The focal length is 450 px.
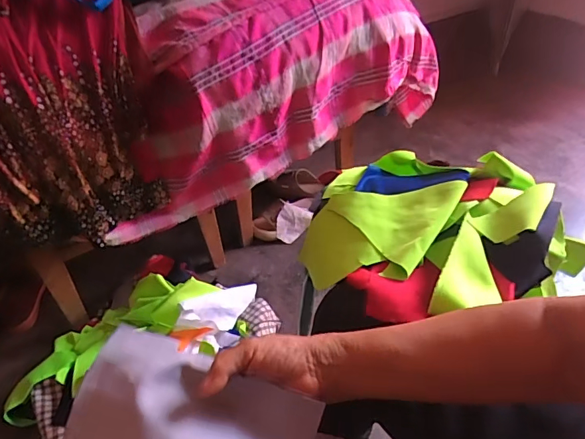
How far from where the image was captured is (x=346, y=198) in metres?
0.62

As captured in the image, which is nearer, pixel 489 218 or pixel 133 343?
pixel 133 343

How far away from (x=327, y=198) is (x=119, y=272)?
0.77 meters

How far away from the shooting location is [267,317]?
1021 millimetres

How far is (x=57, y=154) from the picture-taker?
781mm

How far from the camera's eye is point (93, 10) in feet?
2.54

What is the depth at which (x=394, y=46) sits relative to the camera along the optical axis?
3.469 ft

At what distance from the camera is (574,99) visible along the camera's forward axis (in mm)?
2070

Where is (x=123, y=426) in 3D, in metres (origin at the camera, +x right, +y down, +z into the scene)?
(-0.142, 0.173, 0.377)

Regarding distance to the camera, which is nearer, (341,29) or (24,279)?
(341,29)

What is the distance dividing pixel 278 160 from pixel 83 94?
0.41 meters

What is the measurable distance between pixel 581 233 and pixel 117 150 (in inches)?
49.53

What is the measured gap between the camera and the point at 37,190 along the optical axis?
0.79m

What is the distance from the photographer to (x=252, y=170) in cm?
99.1

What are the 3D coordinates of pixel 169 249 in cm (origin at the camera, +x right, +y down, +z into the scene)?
(-36.0, 8.6, 131.7)

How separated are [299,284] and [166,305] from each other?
0.36m

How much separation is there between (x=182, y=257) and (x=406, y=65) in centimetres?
81.8

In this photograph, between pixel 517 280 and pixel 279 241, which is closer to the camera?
pixel 517 280

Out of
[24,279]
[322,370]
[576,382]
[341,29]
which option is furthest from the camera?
[24,279]

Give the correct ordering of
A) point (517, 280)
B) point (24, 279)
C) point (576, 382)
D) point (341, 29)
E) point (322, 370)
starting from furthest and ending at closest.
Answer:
point (24, 279)
point (341, 29)
point (517, 280)
point (322, 370)
point (576, 382)

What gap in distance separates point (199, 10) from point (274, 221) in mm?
641

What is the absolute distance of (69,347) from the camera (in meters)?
0.97

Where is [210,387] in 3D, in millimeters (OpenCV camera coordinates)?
(-68, 139, 373)
